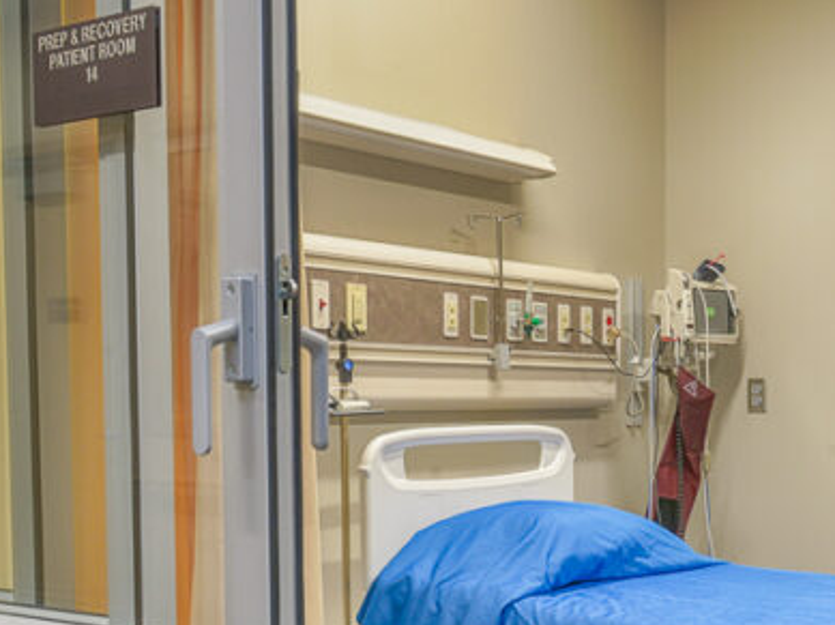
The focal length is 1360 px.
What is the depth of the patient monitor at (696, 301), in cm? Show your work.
Edges: (652, 302), (739, 303)
True size ≈ 26.7 cm
Apparent size = √((739 − 652)² + (303 − 302)²) = 87 px
Distance = focal length × true size ÷ apparent size = 1360 × 26.7 ÷ 87 = 417.4 cm
